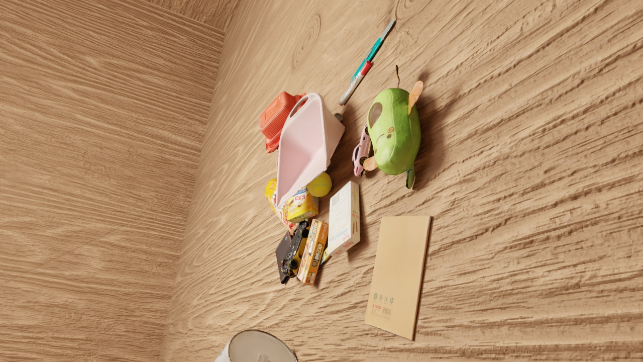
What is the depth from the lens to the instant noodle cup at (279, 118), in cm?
136.6
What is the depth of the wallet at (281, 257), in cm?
130.5
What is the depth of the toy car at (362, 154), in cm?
101.9
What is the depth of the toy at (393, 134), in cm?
89.3
